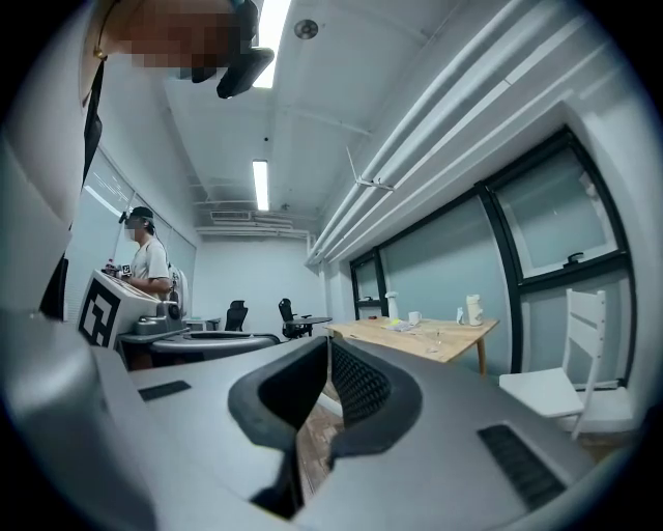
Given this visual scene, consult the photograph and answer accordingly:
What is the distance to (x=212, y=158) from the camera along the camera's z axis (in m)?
1.984

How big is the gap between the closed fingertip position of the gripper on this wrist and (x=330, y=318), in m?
2.549

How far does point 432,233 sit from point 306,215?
9.976 feet

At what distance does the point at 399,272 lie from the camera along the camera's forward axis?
2004mm

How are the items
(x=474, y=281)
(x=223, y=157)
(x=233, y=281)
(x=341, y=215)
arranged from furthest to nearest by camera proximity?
(x=233, y=281) > (x=223, y=157) > (x=341, y=215) > (x=474, y=281)

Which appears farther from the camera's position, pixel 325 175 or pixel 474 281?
pixel 325 175

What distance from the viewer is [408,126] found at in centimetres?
73.9

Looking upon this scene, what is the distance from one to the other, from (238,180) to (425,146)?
10.267 ft

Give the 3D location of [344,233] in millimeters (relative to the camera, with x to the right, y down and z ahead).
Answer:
(181, -411, 2305)

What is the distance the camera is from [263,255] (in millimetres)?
3596

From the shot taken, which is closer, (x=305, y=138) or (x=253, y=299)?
(x=305, y=138)

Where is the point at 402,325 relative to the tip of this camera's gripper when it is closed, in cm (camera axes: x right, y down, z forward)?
(54.0, 43.2, 97.7)

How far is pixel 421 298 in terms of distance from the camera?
1.648m

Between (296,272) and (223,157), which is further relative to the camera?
(296,272)

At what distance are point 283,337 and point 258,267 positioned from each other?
170.3 cm

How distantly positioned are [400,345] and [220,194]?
395.1 centimetres

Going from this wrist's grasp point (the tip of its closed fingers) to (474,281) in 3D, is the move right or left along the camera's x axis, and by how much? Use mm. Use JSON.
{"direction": "right", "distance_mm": 1237}

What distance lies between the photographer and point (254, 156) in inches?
85.57

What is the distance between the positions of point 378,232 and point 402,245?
1.189ft

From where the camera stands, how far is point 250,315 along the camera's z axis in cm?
307.6

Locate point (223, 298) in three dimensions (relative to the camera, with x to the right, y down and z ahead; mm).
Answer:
(-2368, 800, 2953)

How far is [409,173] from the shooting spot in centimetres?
121.0

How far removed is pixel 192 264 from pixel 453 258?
4.479m

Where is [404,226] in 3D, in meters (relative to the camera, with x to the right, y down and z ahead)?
(0.859, -0.414, 1.744)

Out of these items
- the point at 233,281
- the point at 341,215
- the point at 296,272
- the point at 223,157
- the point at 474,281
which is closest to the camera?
the point at 474,281

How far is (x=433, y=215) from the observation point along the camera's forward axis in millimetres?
1432

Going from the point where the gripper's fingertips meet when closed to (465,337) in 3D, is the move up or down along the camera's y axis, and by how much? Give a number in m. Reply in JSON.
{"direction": "down", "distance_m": 0.317}
